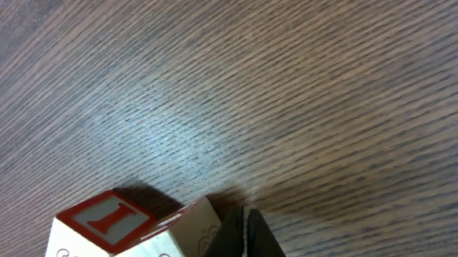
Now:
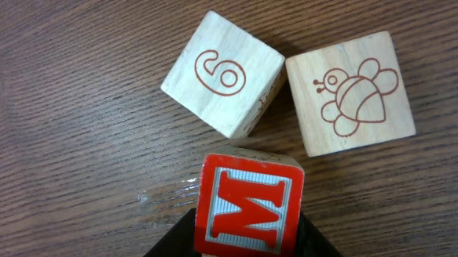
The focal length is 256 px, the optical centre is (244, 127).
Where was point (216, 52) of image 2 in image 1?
[67, 251]
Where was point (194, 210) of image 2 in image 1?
on the gripper
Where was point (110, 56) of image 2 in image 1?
[32, 206]
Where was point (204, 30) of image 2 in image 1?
[56, 232]
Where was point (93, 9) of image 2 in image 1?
[9, 170]
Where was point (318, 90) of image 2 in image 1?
out of view
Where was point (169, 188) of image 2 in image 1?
out of view
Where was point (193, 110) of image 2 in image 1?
out of view
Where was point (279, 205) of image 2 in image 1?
out of view
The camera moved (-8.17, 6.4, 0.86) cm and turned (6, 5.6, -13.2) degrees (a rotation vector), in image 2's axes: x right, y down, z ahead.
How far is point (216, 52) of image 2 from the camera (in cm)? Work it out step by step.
In image 1: (67, 251)
Lens distortion: small
Without the rotation = (67, 251) rotated by (-6, -5.6, 13.2) degrees = (-15, 244)
Parallax in x = -15 − 216 = -231 px
Pixels from centre = -15 − 244 = -259 px
Depth = (focal length × move right − pixels from centre × move ahead) / parallax = (256 × (-8.17) − (-259) × 0.86) / (-231) = (-2091.52 − (-222.74)) / (-231) = -1868.78 / (-231) = 8.1 cm
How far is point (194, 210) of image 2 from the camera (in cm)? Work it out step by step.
In image 1: it moves with the camera, so can't triangulate
Estimated depth ≈ 8.9 cm
